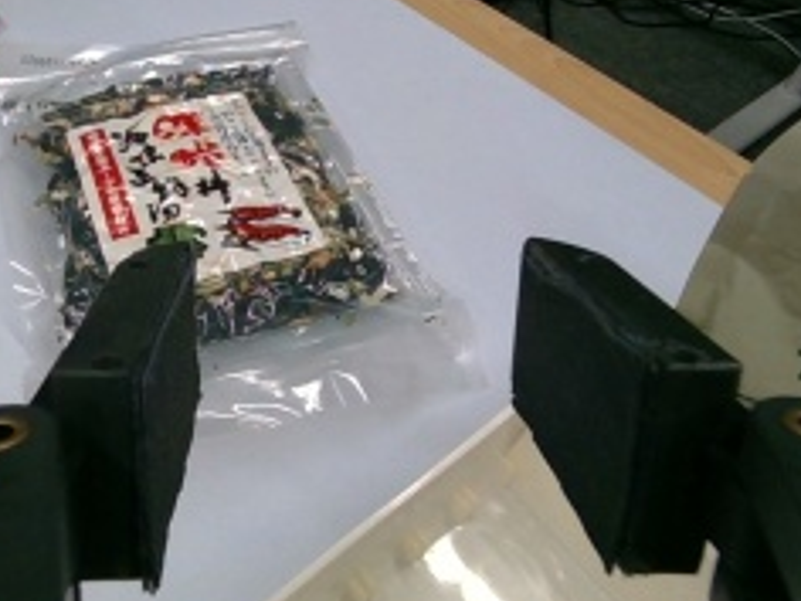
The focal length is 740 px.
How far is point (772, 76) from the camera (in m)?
1.606
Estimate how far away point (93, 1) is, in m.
0.485
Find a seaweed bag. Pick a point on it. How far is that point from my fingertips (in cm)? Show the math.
Where the fingertips would meet: at (352, 288), depth ≈ 11.2 cm
Seaweed bag: at (171, 144), depth ≈ 38.0 cm
Ahead = object depth - fingertip depth = 38.0 - 11.2 = 26.8 cm
Right of the fingertips ≈ -7.2 cm
Down from the fingertips ≈ -5.8 cm
Distance = √(ahead² + right² + down²) = √(26.8² + (-7.2)² + (-5.8)²) = 28.3 cm
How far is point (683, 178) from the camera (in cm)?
42.4
